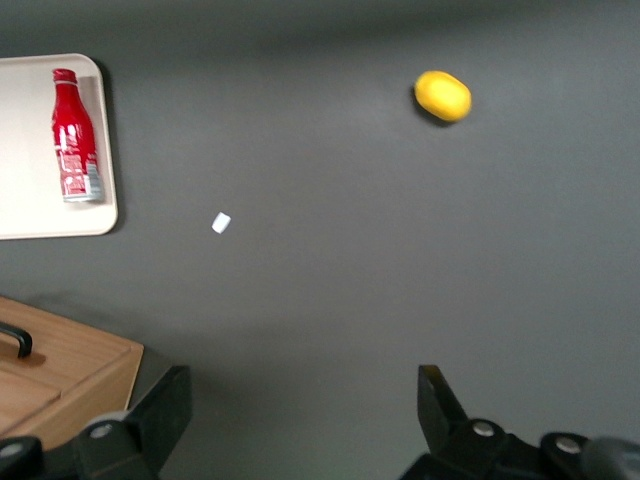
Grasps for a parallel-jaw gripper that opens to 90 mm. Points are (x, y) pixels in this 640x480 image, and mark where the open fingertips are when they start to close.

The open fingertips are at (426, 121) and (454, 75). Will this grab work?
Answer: Yes

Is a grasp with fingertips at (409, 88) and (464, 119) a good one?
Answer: Yes

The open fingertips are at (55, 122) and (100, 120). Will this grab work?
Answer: Yes

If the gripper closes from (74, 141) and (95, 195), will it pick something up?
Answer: No

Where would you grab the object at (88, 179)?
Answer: [[50, 120], [107, 125]]

